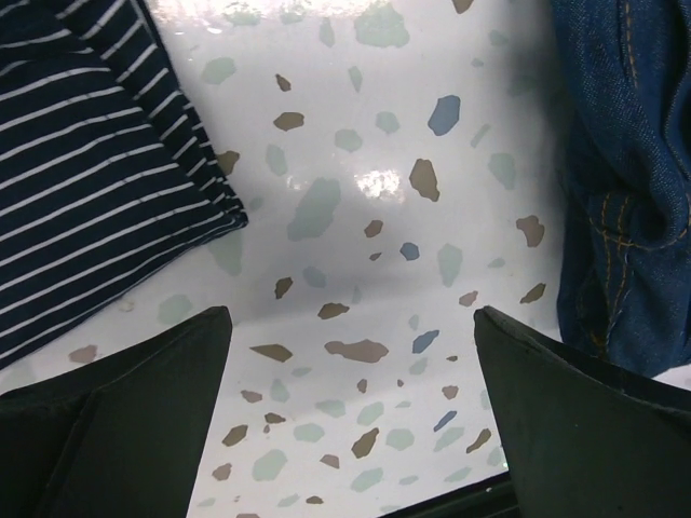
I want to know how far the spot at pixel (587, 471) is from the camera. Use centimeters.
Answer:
about 7.8 centimeters
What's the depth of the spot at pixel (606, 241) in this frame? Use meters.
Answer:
about 0.164 meters
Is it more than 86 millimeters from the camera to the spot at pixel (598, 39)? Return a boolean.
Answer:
true
